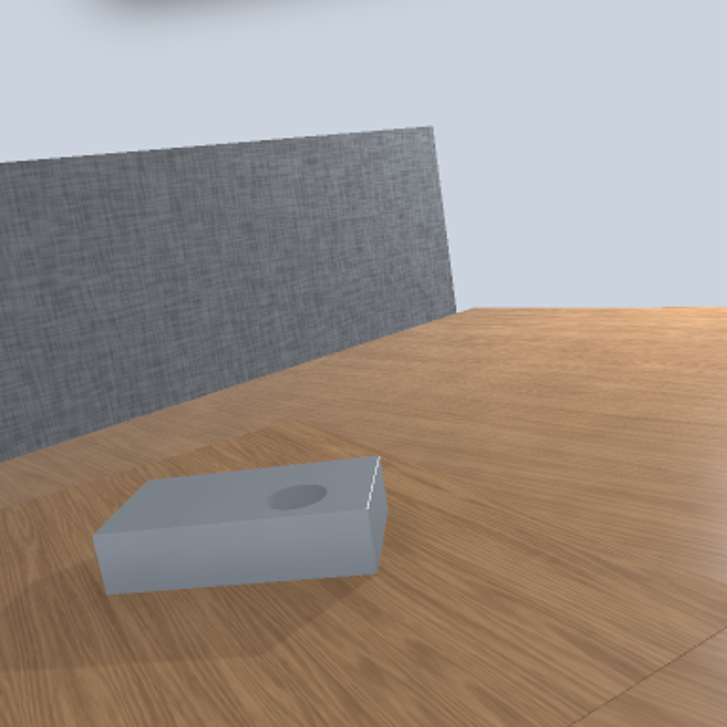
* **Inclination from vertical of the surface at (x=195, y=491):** 90°
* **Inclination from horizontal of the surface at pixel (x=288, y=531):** 90°
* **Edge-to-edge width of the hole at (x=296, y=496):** 4.0 centimeters
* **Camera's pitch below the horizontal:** 12°
